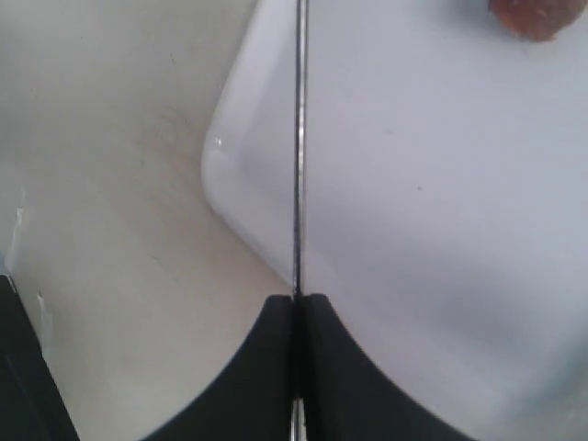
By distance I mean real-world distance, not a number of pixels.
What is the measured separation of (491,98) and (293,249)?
0.093 metres

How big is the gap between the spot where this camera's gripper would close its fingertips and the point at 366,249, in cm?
5.4

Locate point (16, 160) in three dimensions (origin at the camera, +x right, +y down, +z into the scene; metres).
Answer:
(-0.279, -0.042, 0.461)

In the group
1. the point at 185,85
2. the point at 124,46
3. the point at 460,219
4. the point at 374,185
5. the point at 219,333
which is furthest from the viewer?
the point at 124,46

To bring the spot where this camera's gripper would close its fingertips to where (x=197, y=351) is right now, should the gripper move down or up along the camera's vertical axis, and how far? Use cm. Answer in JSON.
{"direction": "down", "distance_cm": 4.1}

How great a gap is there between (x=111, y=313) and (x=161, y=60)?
16.4 cm

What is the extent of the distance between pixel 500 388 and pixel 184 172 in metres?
0.186

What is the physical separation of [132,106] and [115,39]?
0.220ft

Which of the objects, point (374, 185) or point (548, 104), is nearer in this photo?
point (548, 104)

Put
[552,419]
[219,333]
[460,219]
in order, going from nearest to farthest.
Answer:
[552,419] < [460,219] < [219,333]

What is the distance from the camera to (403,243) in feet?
0.508

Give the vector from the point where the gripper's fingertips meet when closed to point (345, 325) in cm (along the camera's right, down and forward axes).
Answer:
(1.8, 1.2, 4.7)

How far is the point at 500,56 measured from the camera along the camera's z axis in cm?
14.0

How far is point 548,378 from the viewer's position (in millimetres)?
122

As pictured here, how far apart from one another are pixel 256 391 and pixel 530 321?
0.089m

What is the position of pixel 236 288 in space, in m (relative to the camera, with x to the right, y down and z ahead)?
(-0.026, 0.041, 0.213)

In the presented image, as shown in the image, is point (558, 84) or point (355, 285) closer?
point (558, 84)

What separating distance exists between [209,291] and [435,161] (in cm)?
13.1

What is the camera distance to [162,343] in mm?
249

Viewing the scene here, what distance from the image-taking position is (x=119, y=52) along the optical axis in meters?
0.328

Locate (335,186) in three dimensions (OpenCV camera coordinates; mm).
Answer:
(17, -6, 177)

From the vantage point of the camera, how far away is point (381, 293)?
15.9 cm

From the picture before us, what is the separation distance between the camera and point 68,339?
329mm

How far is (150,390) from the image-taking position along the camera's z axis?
251mm

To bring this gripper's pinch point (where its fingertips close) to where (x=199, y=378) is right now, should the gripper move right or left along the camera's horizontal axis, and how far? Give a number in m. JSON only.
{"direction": "left", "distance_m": 0.047}

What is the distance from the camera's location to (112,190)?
311 millimetres

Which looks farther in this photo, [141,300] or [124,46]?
[124,46]
